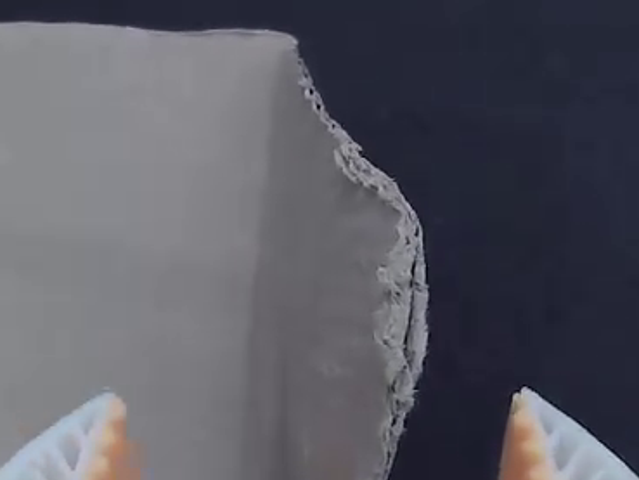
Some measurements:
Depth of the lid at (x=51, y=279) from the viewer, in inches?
approximately 7.6 in
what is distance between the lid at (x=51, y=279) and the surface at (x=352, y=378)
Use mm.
approximately 107 mm
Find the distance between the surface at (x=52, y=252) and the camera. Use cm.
approximately 19.3 cm
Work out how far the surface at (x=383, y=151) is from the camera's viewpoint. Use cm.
approximately 34.4 cm
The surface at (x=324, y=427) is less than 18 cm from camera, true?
yes
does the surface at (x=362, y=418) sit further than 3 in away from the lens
yes
